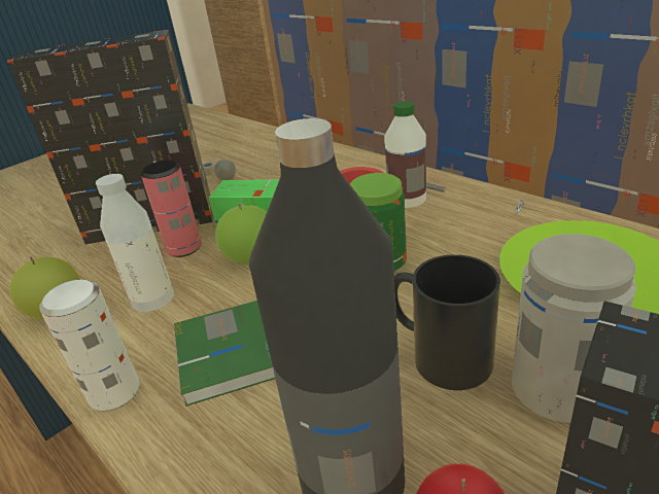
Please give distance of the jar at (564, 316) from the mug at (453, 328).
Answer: 3.9 inches.
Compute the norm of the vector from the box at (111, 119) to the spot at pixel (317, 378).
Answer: 22.9 inches.
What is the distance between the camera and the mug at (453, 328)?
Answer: 18.7 inches.
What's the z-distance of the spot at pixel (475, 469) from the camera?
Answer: 15.1 inches.
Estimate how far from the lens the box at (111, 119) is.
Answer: 29.5 inches.
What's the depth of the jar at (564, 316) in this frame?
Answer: 16.1 inches.
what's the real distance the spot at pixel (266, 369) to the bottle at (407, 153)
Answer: 15.5 inches.
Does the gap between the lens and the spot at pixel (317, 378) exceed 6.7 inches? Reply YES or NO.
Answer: YES.
